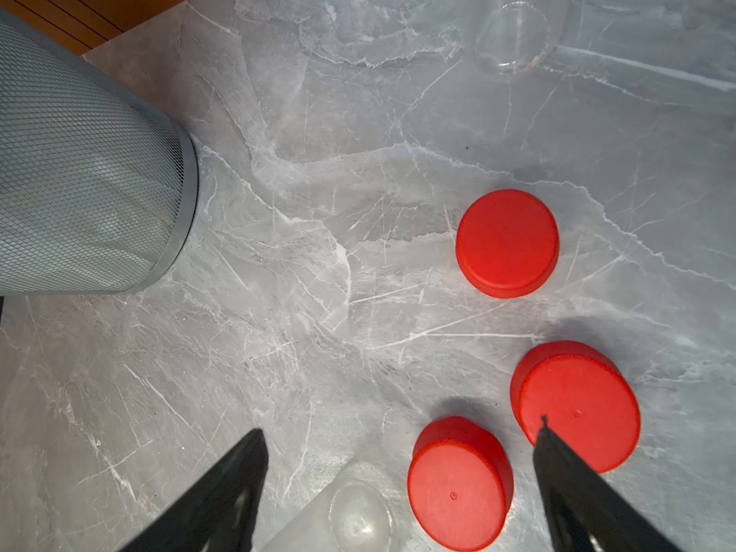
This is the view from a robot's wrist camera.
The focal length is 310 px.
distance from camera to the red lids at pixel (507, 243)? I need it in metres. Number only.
0.207

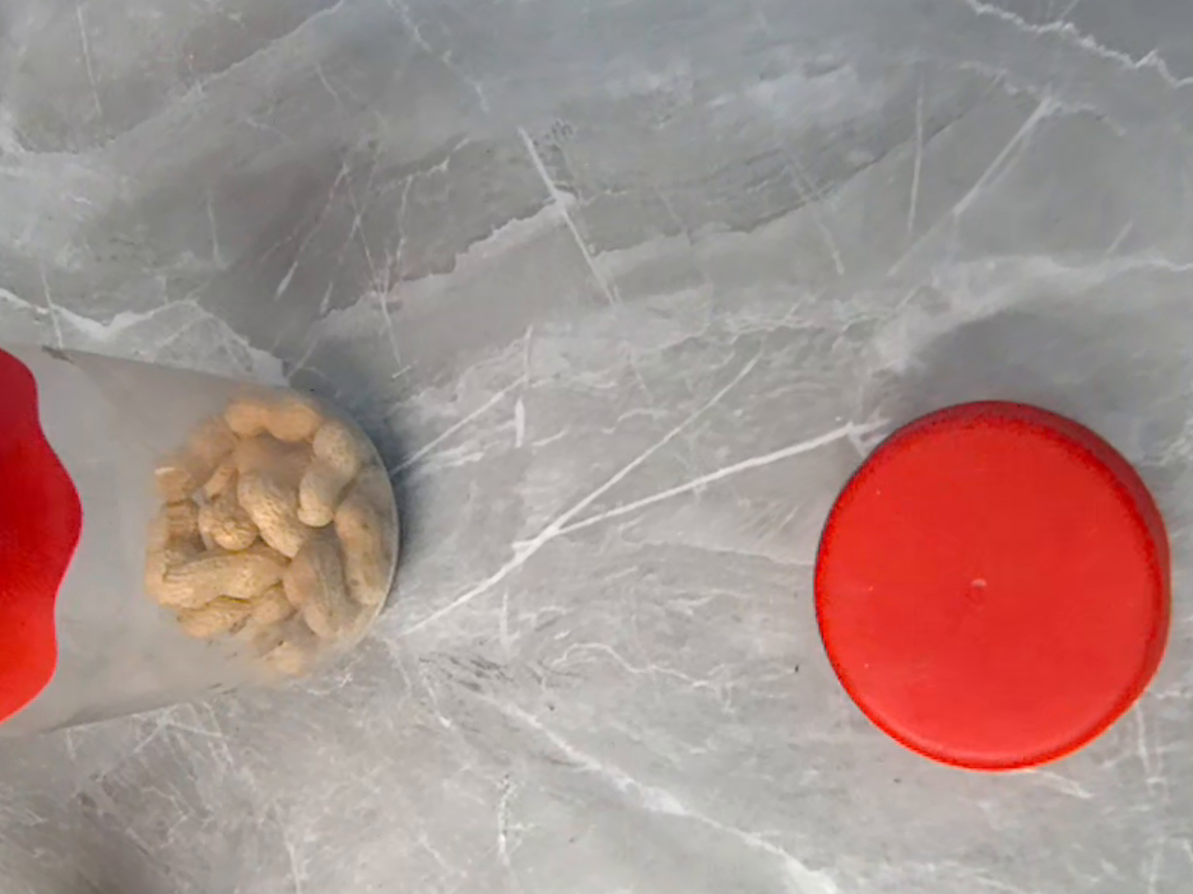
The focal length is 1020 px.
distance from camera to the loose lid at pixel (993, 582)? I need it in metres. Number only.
0.194

